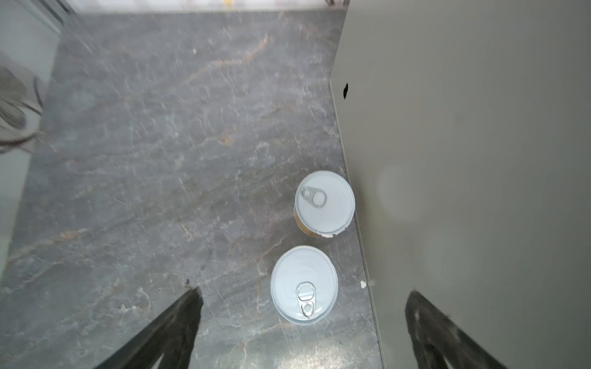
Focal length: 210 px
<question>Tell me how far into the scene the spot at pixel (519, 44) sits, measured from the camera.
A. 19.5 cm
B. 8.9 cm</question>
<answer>B</answer>
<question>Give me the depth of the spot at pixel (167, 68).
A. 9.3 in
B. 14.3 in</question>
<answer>B</answer>
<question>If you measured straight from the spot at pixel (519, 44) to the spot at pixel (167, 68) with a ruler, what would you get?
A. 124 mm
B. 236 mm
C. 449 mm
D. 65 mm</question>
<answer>C</answer>
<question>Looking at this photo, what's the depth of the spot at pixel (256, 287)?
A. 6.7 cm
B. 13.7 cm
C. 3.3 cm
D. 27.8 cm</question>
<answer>D</answer>
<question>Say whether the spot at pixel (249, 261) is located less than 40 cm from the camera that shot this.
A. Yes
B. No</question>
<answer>A</answer>
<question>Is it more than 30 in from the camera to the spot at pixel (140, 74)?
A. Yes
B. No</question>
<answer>B</answer>
